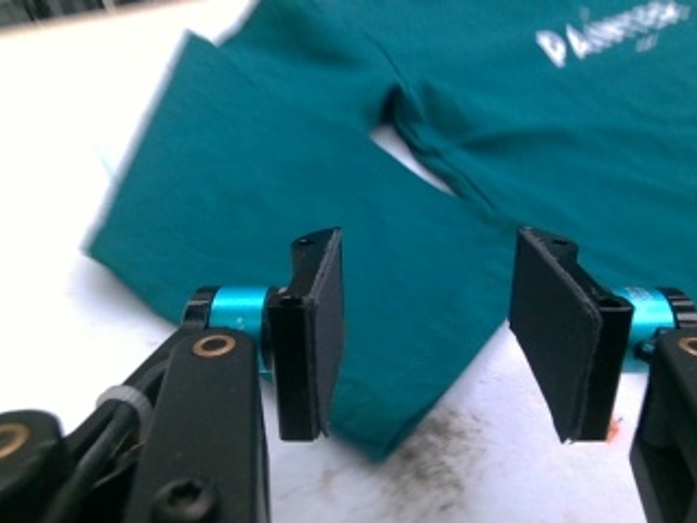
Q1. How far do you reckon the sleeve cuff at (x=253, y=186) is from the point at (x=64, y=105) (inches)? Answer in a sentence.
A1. I get 5.2 inches.

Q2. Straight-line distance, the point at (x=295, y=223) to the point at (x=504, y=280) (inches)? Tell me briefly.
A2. Roughly 3.2 inches.

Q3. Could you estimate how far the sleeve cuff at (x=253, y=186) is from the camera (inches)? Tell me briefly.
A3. Depth: 7.8 inches.

